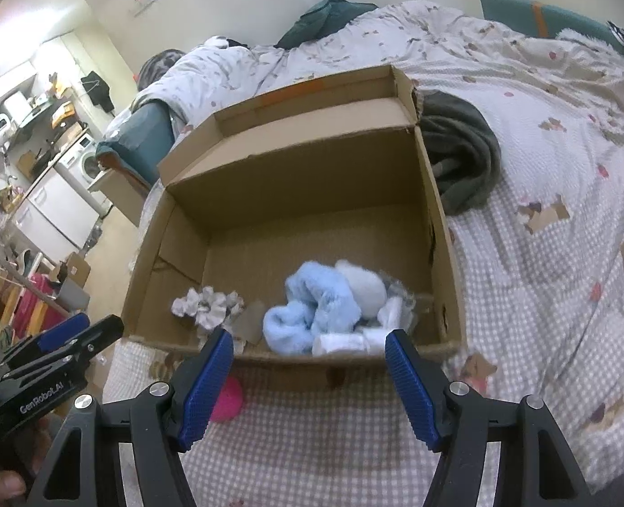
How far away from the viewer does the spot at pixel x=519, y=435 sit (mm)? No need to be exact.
50 mm

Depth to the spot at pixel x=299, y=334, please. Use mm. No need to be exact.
225 mm

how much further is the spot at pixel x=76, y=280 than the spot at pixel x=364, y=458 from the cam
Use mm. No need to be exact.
1391 mm

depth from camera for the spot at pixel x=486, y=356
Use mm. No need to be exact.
183 mm

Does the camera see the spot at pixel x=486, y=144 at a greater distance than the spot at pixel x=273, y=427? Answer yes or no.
Yes

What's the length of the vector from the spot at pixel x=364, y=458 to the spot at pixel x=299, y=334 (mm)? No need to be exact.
116 mm

